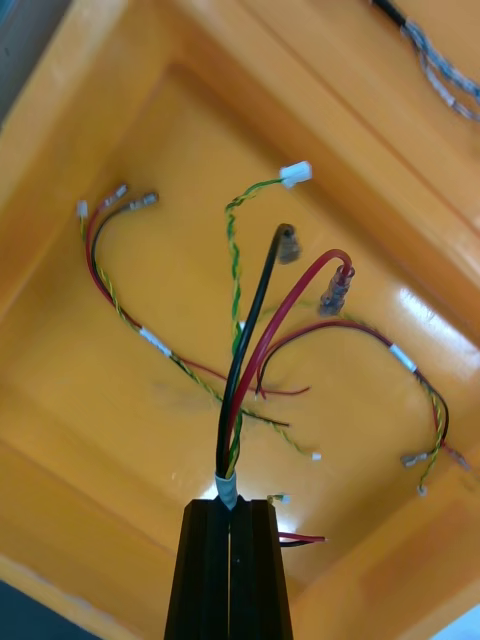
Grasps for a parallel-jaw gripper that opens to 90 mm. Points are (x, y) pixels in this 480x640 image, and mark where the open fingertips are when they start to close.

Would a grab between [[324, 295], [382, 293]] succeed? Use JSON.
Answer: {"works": false, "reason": "misses"}

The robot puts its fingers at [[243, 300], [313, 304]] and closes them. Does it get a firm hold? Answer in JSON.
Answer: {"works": true}

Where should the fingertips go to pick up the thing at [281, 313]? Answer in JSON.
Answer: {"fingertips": [[284, 349], [293, 261]]}

